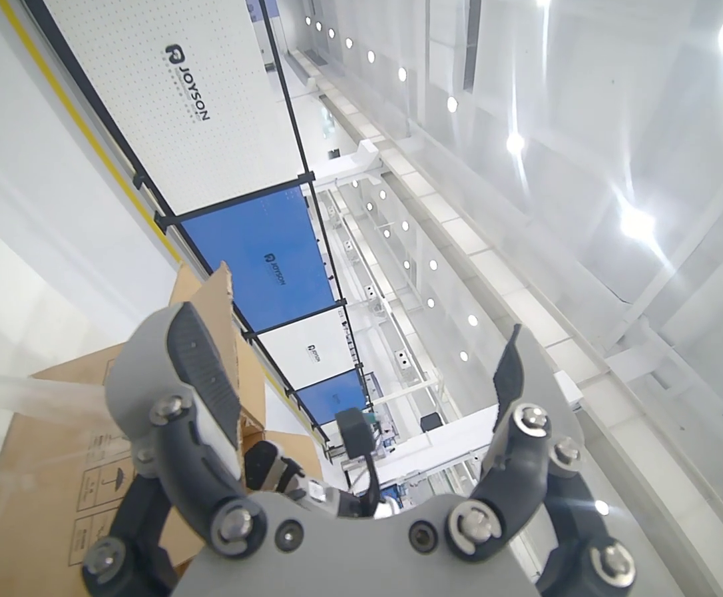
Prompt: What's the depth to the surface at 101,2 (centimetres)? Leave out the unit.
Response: 145.4

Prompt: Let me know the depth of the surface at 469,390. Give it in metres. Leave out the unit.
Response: 8.958

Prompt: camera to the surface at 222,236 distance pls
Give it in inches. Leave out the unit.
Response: 103.5

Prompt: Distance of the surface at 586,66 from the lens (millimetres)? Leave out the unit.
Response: 4911

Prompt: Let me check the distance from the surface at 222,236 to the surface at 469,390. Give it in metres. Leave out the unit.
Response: 8.226

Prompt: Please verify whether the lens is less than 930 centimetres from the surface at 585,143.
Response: Yes.

